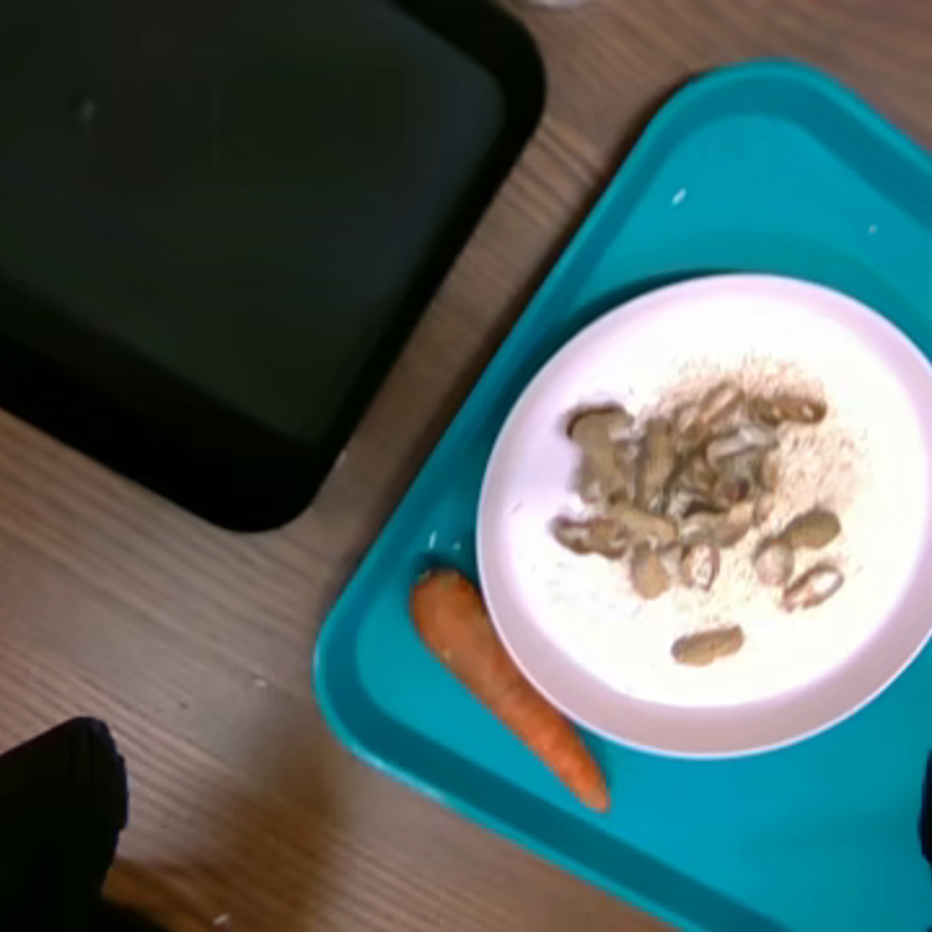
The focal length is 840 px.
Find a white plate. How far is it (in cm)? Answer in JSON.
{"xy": [762, 702], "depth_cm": 34.2}
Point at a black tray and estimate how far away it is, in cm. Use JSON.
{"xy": [128, 198], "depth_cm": 28.7}
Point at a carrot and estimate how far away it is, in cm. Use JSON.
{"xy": [446, 604], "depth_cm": 30.2}
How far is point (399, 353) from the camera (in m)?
0.296
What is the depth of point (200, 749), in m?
0.340
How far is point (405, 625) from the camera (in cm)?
33.1
